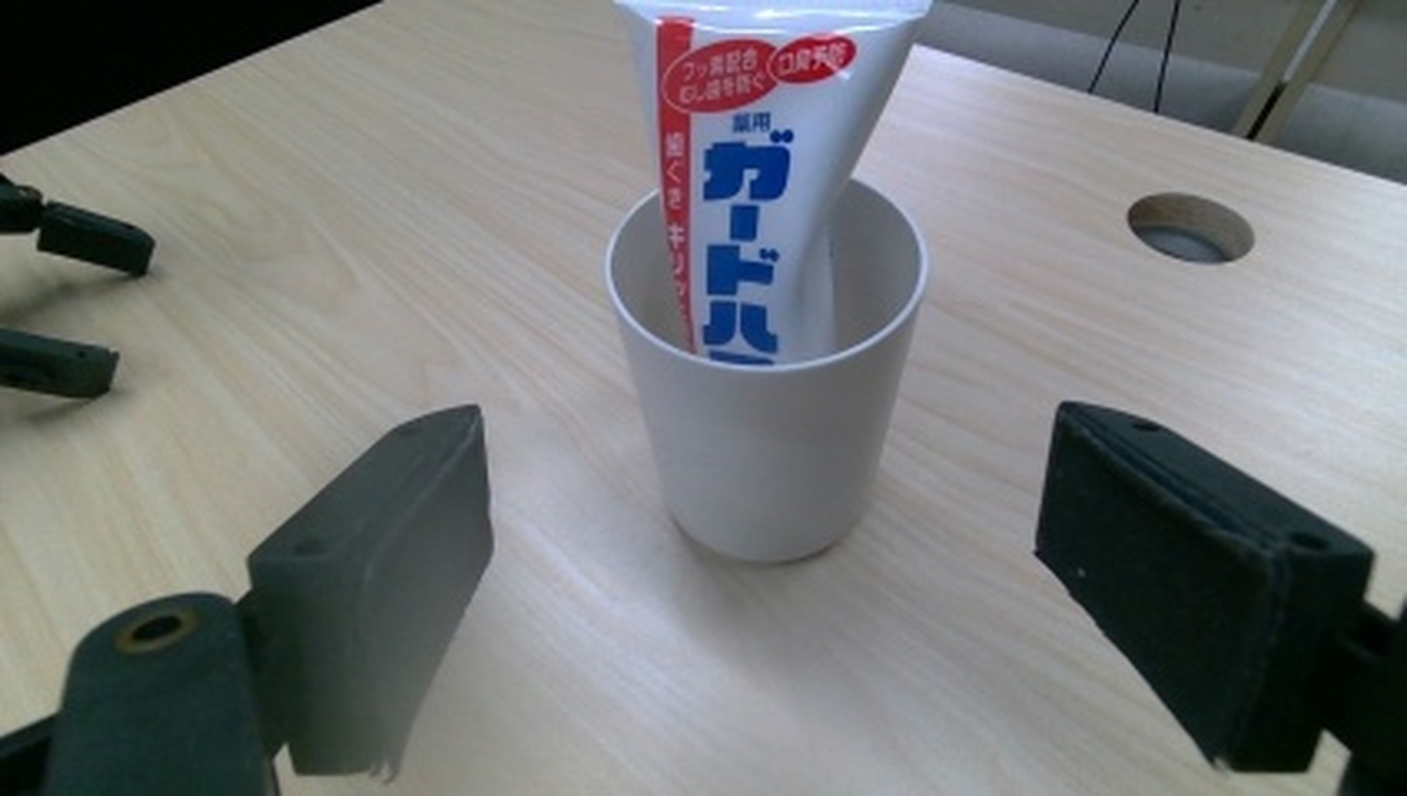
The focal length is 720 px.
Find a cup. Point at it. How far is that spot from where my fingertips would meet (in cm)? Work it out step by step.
Where the fingertips would meet: pixel (759, 452), depth: about 11.2 cm
Cup: pixel (764, 432), depth: about 16.5 cm
Forward = object depth - fingertip depth = 16.5 - 11.2 = 5.3 cm
Right of the fingertips: about 0.6 cm
Down from the fingertips: about -0.1 cm
Straight-line distance = sqrt(forward^2 + right^2 + down^2) = sqrt(5.3^2 + 0.6^2 + (-0.1)^2) = 5.3 cm
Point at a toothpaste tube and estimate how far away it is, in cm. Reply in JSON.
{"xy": [768, 74], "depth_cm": 13.5}
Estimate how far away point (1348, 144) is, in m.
1.195
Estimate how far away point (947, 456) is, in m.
0.246
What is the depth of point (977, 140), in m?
0.365
